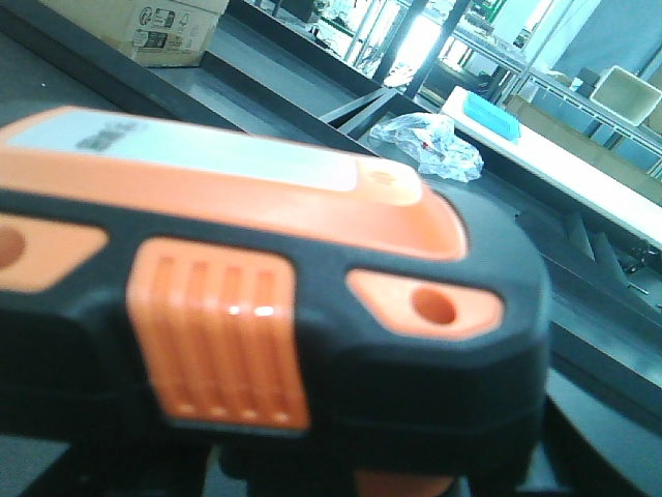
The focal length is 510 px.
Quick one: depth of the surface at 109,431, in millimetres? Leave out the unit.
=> 65
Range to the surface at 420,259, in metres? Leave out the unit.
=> 0.067
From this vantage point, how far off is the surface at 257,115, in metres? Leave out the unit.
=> 0.940
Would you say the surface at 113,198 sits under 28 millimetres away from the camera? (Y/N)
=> N
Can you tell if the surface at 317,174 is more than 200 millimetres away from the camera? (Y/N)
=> N
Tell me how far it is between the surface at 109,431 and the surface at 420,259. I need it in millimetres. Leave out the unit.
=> 45
